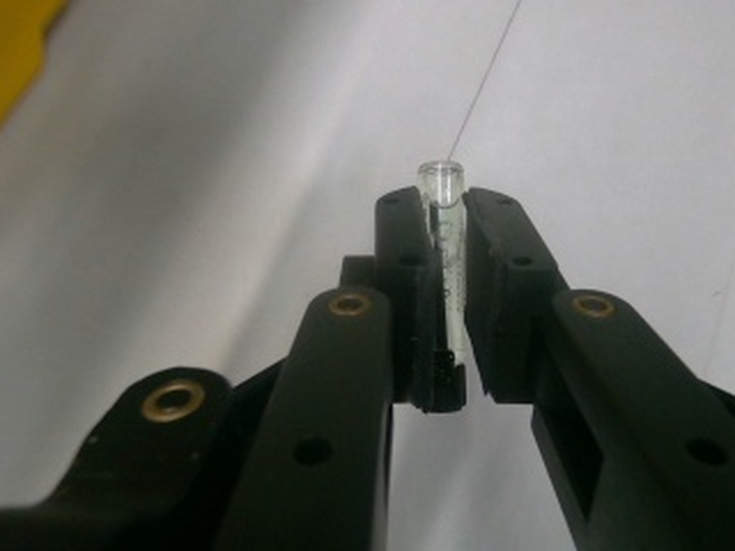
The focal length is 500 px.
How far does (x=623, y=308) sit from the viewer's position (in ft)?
0.252

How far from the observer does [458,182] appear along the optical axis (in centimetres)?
10.0

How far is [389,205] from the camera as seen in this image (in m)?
0.102

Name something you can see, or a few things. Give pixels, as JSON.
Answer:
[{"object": "small clear glass tube", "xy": [446, 246]}]

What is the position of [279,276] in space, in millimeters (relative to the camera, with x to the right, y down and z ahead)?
(-25, 0, 147)

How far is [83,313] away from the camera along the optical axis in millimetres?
148

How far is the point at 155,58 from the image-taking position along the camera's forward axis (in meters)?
0.167

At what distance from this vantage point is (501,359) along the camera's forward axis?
0.289 ft

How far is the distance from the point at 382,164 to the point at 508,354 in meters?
0.085

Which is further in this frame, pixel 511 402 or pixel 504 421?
pixel 504 421

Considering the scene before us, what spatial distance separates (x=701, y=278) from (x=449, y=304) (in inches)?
3.70

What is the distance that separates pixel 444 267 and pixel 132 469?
0.062m

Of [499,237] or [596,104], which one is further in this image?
[596,104]

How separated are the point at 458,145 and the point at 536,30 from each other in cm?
5.1

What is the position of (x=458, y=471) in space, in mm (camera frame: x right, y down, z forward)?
(24, 52, 131)

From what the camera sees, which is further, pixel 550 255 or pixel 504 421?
pixel 504 421

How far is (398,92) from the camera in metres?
0.159

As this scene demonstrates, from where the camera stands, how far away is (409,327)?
87 millimetres
